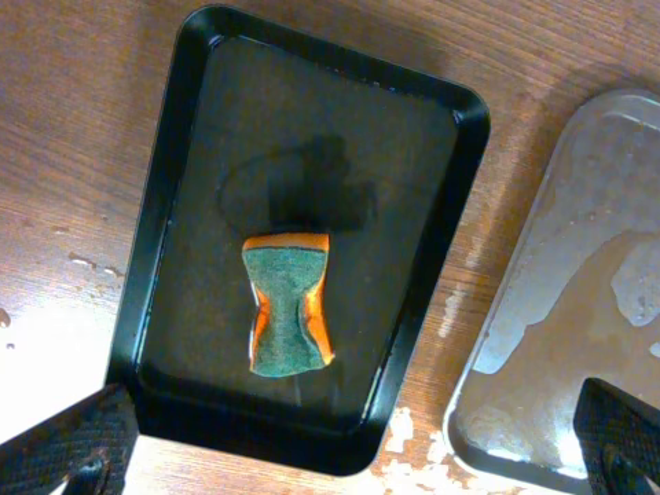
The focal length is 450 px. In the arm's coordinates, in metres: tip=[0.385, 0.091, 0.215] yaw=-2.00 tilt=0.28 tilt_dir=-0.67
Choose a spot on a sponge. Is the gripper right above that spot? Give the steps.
Sponge: pixel (285, 256)
Where the gripper would land: (336, 238)
Gap right in the image ≈ -0.032 m
Gap up in the image ≈ -0.006 m
Image right, in the arm's axes = (cos(yaw), sin(yaw)) = (cos(-2.00), sin(-2.00)) = (-0.416, -0.909)
Image up, in the arm's axes = (-sin(yaw), cos(yaw)) = (0.909, -0.416)
Move = gap right × image right + gap up × image up = -0.032 × (-0.416, -0.909) + (-0.006) × (0.909, -0.416) = (0.008, 0.032) m
Goal = tip + move = (0.385, 0.091) + (0.008, 0.032) = (0.393, 0.123) m
Length of the move = √(0.008² + 0.032²) = 0.033 m
Lined up (within 0.02 m)? 0.033 ≥ 0.02, so no
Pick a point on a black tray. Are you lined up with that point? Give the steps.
Black tray: pixel (319, 139)
Where the gripper would land: (336, 238)
Gap right in the image ≈ -0.011 m
Gap up in the image ≈ 0.068 m
Image right, in the arm's axes = (cos(yaw), sin(yaw)) = (cos(-2.00), sin(-2.00)) = (-0.416, -0.909)
Image up, in the arm's axes = (-sin(yaw), cos(yaw)) = (0.909, -0.416)
Move = gap right × image right + gap up × image up = -0.011 × (-0.416, -0.909) + 0.068 × (0.909, -0.416) = (0.066, -0.018) m
Goal = tip + move = (0.385, 0.091) + (0.066, -0.018) = (0.451, 0.073) m
Length of the move = √(0.066² + (-0.018)²) = 0.068 m
Lined up (within 0.02 m)? 0.068 ≥ 0.02, so no
